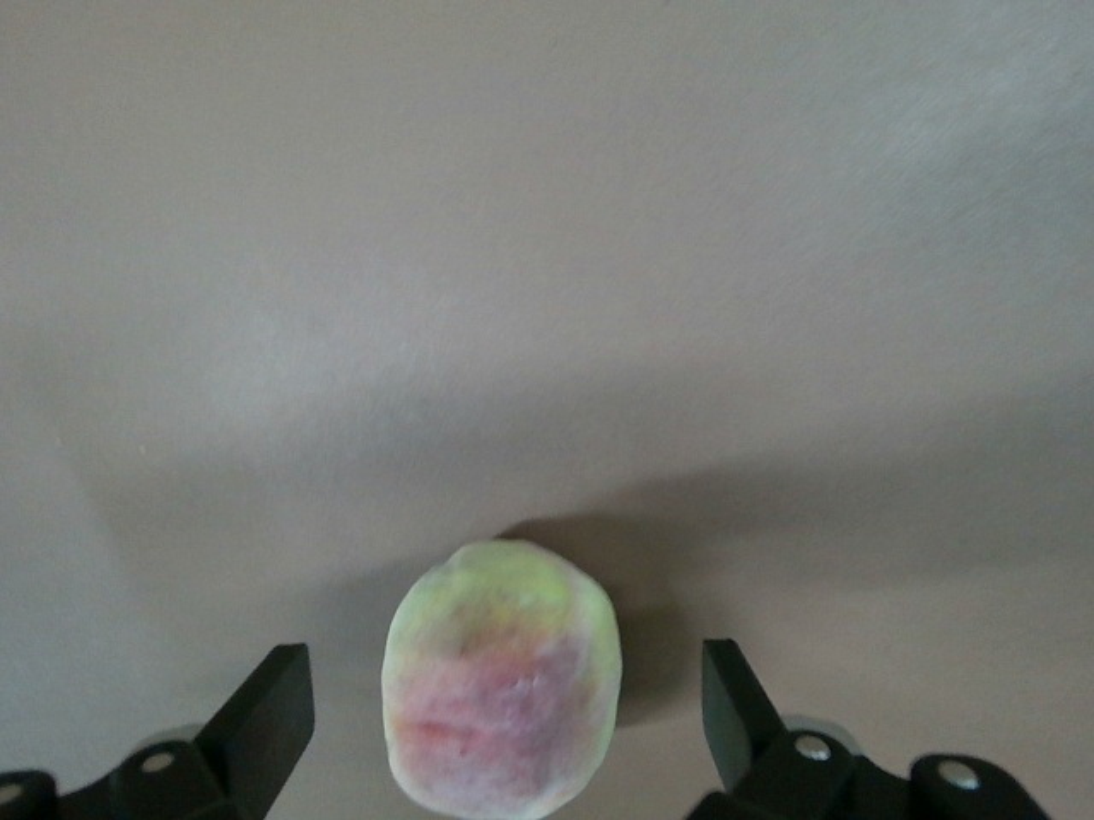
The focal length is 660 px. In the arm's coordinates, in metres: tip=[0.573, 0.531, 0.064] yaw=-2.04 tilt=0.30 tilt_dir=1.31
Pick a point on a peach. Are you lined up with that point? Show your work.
Peach: pixel (503, 665)
Spot straight below the gripper: (530, 619)
Offset right in the image ≈ -0.004 m
Offset up in the image ≈ -0.009 m
Image right, in the arm's axes = (cos(yaw), sin(yaw)) = (cos(-2.04), sin(-2.04)) = (-0.452, -0.892)
Image up, in the arm's axes = (-sin(yaw), cos(yaw)) = (0.892, -0.452)
Move = offset right × image right + offset up × image up = -0.004 × (-0.452, -0.892) + (-0.009) × (0.892, -0.452) = (-0.006, 0.008) m
Goal = tip + move = (0.573, 0.531) + (-0.006, 0.008) = (0.567, 0.539) m
Length of the move = √((-0.006)² + 0.008²) = 0.010 m
Lined up (within 0.02 m)? 0.010 < 0.02, so yes
